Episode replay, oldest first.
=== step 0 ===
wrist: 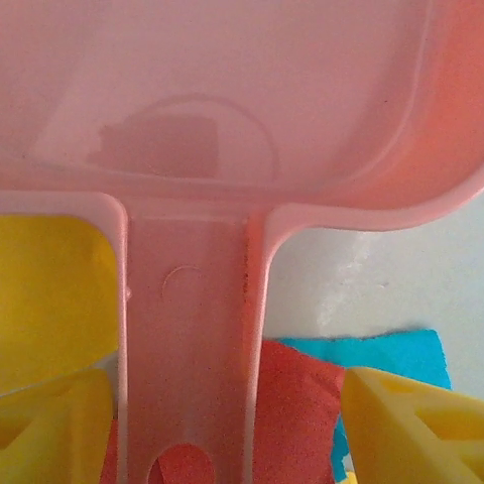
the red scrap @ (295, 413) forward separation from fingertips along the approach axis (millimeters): 10
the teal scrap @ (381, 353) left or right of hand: right
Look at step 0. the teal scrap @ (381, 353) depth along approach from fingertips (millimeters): 20
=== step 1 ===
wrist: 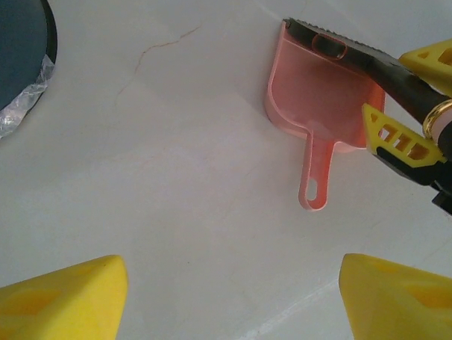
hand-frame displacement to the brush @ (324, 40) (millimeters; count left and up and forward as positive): -89, 54, 234
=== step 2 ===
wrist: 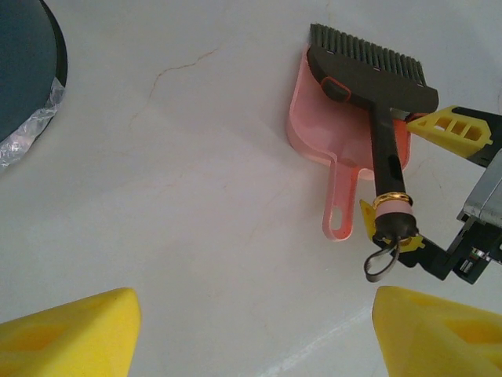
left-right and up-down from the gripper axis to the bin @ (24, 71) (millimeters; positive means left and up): 178, 51
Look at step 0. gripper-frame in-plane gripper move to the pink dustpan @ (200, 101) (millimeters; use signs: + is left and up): 7, 61
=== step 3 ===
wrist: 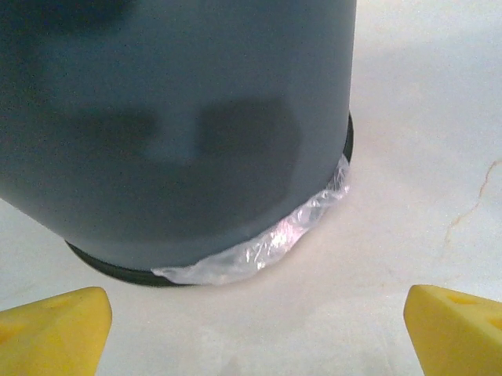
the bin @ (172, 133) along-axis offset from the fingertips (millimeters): 24
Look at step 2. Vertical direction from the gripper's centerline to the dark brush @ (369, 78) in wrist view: up
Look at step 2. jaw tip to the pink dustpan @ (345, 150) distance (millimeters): 267
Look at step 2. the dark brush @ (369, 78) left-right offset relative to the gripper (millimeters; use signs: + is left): -120
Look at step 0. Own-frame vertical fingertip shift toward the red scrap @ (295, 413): down
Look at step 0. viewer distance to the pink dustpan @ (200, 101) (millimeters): 97
